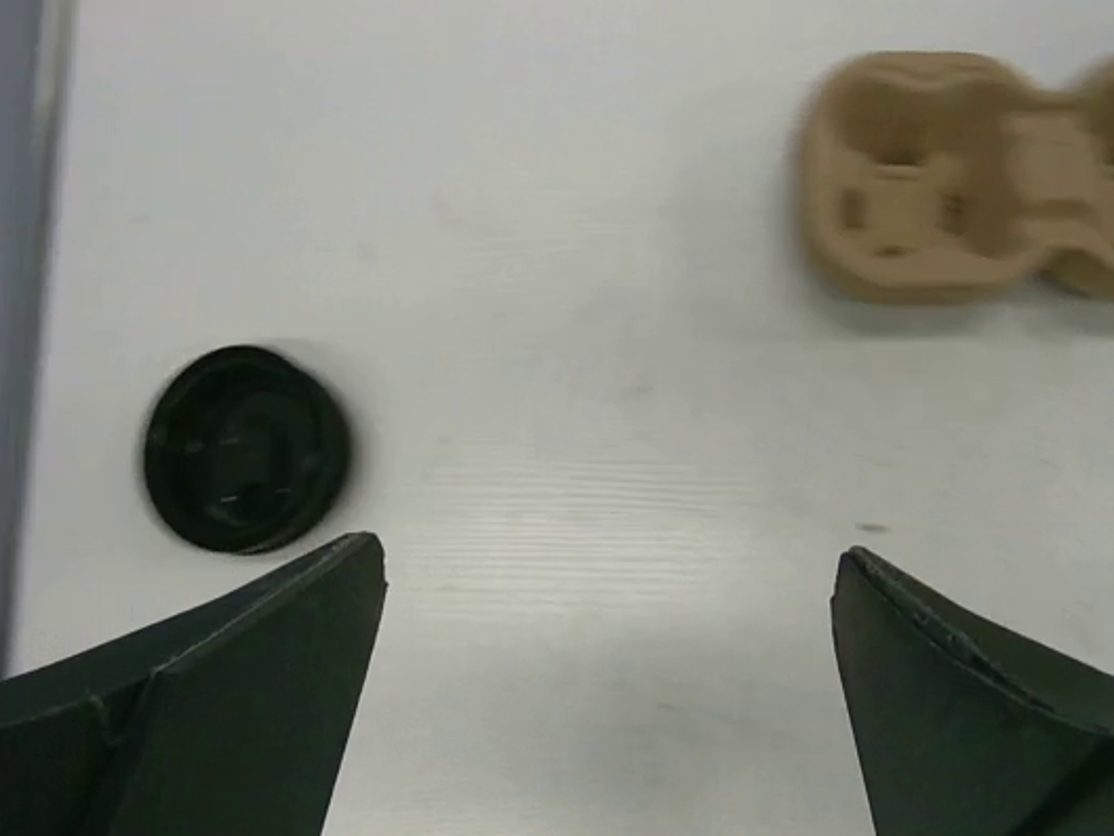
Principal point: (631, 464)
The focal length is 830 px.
Give the position of the glossy black round plastic lid in the camera frame (x right, y down, z forward), in m.
Answer:
(-0.179, -0.012, 0.383)
